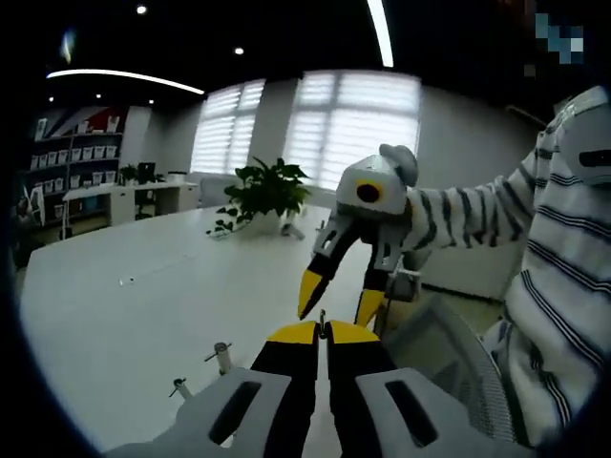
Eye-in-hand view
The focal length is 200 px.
whats closer to the camera the spot at (417, 213) or the spot at (284, 267)
Pretty sure it's the spot at (417, 213).
If you stretched a string from the spot at (417, 213) straight to the spot at (251, 281), how long would it be?
They're about 1.5 ft apart.
I'm trying to tell which is farther from the camera, the spot at (251, 281) or the spot at (313, 114).
The spot at (313, 114) is the farther one.
What's the distance between the spot at (345, 118) and the spot at (350, 115)?
roughly 0.3 ft
If I'm looking through this camera, how far away is the spot at (350, 115)?
Its depth is about 7.7 ft.
Does the gap between the lens and the spot at (345, 118) exceed 6 ft? (Y/N)
Y
Using depth, how far is the spot at (313, 114) from the spot at (435, 112)?
Roughly 5.5 ft in a straight line.
